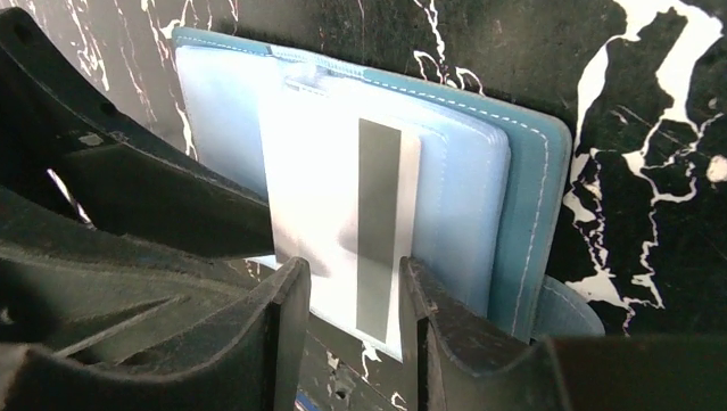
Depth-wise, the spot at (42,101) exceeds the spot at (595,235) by 4.9 centimeters.
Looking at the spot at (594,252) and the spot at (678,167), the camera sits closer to the spot at (678,167).
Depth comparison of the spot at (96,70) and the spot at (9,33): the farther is the spot at (96,70).
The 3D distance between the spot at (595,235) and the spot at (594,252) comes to 0.4 centimeters.
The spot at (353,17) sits 13.3 centimeters from the camera.
